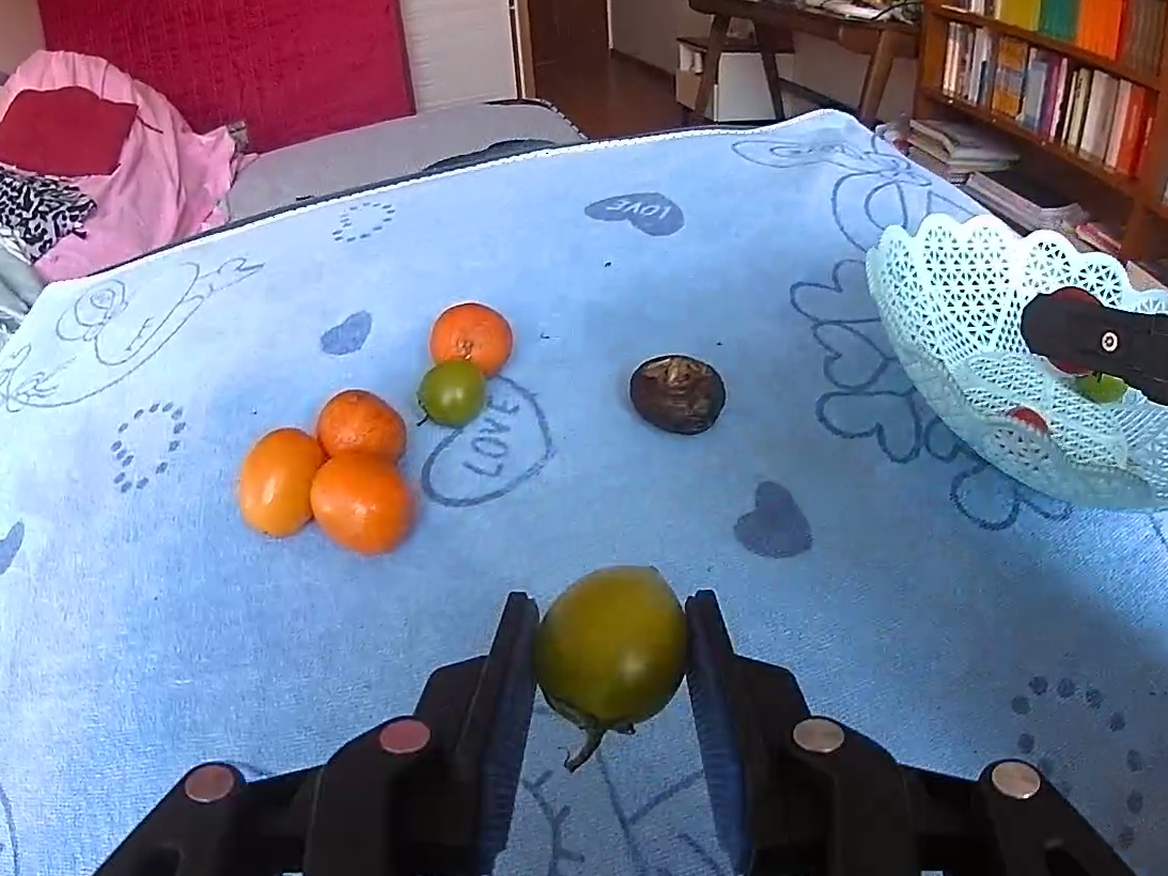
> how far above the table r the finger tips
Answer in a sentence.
The fingertips are 3.3 inches off the table.
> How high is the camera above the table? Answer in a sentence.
The lens's height over the table is 7.9 inches.
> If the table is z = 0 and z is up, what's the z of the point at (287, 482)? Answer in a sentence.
Relative to the table, the height of the point at (287, 482) is 1.0 inches.
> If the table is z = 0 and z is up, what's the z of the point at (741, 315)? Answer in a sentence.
Measured up from the table, the point at (741, 315) is at 0.0 inches.
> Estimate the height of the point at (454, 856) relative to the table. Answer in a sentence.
The point at (454, 856) is 4.9 inches above the table.
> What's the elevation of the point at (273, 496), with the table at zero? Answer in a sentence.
Relative to the table, the height of the point at (273, 496) is 0.9 inches.
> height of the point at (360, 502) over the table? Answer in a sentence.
Measured up from the table, the point at (360, 502) is at 1.0 inches.
